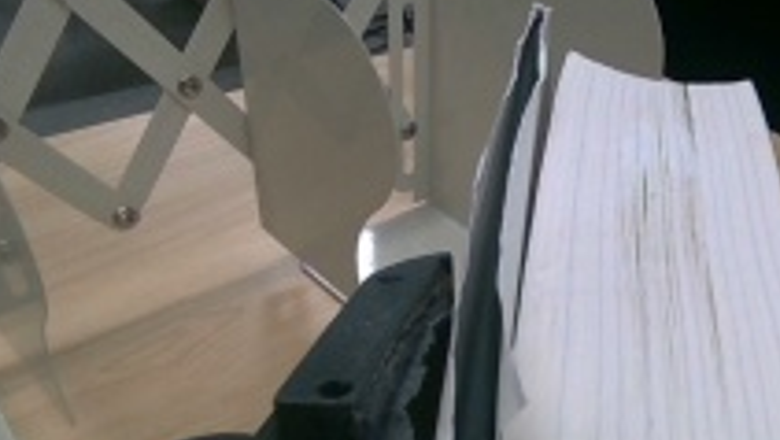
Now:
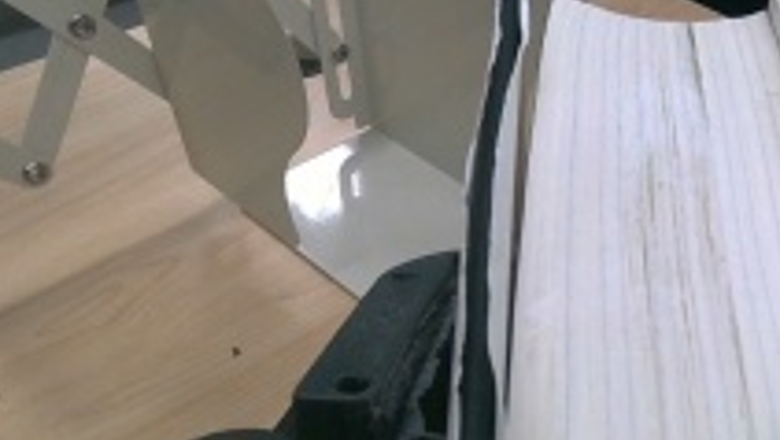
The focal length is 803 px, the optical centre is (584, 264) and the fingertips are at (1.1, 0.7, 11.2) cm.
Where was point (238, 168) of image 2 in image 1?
[305, 228]
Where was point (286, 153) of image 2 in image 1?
[364, 213]
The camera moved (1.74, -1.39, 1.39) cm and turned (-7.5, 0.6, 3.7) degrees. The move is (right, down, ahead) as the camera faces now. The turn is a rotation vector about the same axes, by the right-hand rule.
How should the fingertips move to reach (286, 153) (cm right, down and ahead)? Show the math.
Match in image 1: (364, 213)
Lens distortion: small
Corrected for the turn = (364, 213) rotated by (7.5, -0.6, -3.7) degrees = (345, 121)
Shift in x = 345 − 286 = 59 px
Pixels from centre = 345 − 584 = -239 px
Depth = (focal length × move right − pixels from centre × move ahead) ÷ shift = (803 × 1.74 − (-239) × 1.39) ÷ 59 = (1397.22 − (-332.21)) ÷ 59 = 1729.43 ÷ 59 = 29.3 cm
Right of the camera = (x − centre x) × depth ÷ focal length = (286 − 584) × 29.3 ÷ 803 = -10.9 cm
Down from the camera = (y − centre y) × depth ÷ focal length = (153 − 264) × 29.3 ÷ 803 = -4.1 cm
From the fingertips = (right, down, depth) − fingertips = (-10.9, -4.1, 29.3) − (1.1, 0.7, 11.2) = (-12.0, -4.8, 18.1) cm
Is that point where the fingertips would close? no
